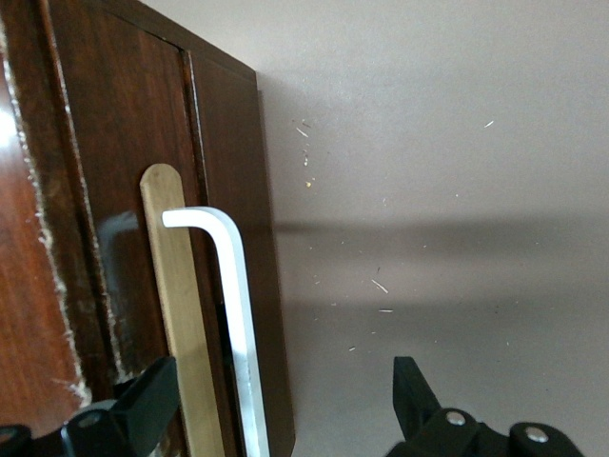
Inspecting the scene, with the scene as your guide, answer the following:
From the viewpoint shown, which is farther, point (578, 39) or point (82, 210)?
point (578, 39)

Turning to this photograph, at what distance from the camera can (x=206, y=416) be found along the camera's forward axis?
19.2 centimetres

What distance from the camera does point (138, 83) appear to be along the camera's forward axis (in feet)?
0.497

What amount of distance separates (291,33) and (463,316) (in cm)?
26.4

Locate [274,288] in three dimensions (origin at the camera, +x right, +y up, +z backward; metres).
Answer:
(-0.028, -0.048, -0.317)

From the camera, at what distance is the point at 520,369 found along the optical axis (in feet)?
0.988

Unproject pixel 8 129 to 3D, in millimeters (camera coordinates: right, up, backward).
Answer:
(-88, 30, -107)

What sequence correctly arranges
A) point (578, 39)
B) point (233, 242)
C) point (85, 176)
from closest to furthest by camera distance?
point (85, 176), point (233, 242), point (578, 39)

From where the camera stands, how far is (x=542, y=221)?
27.3cm

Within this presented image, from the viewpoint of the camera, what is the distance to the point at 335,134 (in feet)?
0.958

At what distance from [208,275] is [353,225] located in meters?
0.142

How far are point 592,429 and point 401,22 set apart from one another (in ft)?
1.163

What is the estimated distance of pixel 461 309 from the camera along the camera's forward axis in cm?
30.1

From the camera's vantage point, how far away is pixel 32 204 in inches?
4.41

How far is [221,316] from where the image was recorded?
0.212m

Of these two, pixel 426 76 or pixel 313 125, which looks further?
pixel 313 125

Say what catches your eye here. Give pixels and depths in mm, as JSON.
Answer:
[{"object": "white bar handle", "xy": [238, 315], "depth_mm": 167}]

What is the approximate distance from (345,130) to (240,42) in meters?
0.111
